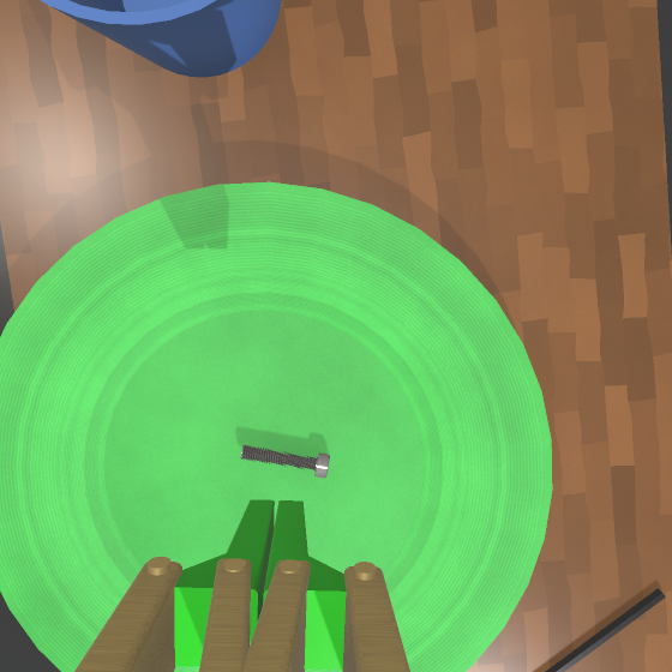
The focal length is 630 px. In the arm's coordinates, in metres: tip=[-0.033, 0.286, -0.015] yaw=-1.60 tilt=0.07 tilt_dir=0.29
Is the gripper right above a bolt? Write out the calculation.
Bolt: at (288, 460)
Going straight down, the gripper lands at: (295, 447)
Error right in the picture ≈ -0.003 m
Error up in the picture ≈ -0.004 m
Picture right, in the arm's axes = (cos(yaw), sin(yaw)) = (cos(-1.60), sin(-1.60)) = (-0.029, -1.000)
Picture up, in the arm's axes = (-sin(yaw), cos(yaw)) = (1.000, -0.029)
Move = error right * picture right + error up * picture up = -0.003 * (-0.029, -1.000) + (-0.004) * (1.000, -0.029) = (-0.004, 0.003) m
Target = tip + move = (-0.033, 0.286) + (-0.004, 0.003) = (-0.037, 0.289) m
Length of the move = sqrt((-0.004)^2 + 0.003^2) = 0.005 m
Lined up (within 0.02 m)? 0.005 < 0.02, so yes
